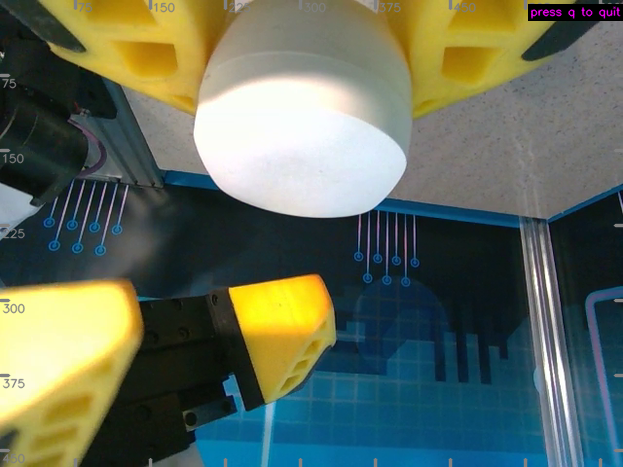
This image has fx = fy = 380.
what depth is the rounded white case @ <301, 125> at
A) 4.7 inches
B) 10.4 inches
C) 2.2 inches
C
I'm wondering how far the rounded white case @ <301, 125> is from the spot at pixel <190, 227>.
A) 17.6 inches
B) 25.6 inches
B
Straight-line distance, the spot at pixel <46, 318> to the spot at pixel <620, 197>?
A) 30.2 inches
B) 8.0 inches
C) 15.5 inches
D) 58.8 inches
A
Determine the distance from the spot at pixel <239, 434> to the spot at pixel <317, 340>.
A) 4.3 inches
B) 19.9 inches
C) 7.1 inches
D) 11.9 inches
B
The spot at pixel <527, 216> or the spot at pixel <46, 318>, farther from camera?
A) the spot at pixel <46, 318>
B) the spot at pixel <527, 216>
B
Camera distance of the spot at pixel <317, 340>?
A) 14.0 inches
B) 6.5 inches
B
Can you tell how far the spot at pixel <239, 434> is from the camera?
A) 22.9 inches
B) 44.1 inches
A
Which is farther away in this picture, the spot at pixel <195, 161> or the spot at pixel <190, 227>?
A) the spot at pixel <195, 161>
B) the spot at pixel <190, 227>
B
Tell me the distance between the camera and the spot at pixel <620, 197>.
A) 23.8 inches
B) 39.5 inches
A
